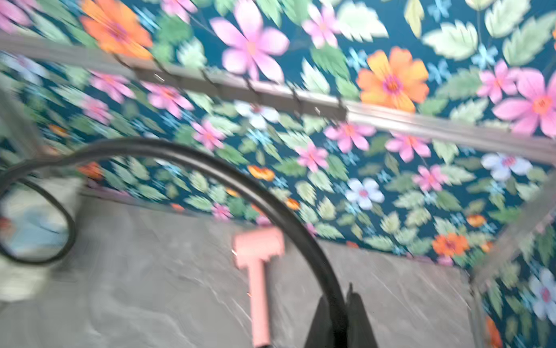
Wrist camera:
Question: Can you tell me whether pixel [51, 38] or pixel [472, 38] is closer to the camera?
Answer: pixel [472, 38]

Question: Is it pixel [316, 302] or pixel [261, 36] that's farther from the camera?
Answer: pixel [316, 302]

Question: What's the camera's distance to pixel [272, 327]? Round it.
Answer: 60cm

Question: ok so pixel [163, 184] and pixel [247, 93], which one is further away from the camera in this shot
Answer: pixel [163, 184]

Question: Please determine how far apart pixel [163, 184] and pixel [472, 38] are. Round it.
Answer: 74cm

